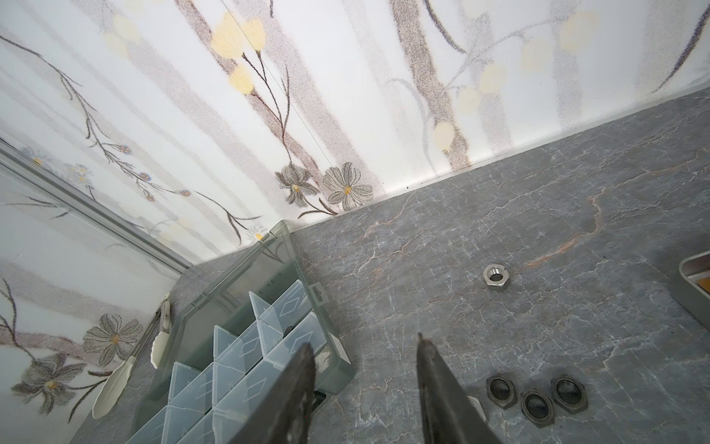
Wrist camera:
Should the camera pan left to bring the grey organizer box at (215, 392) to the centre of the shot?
Yes.
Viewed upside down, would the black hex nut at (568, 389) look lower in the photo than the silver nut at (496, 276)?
No.
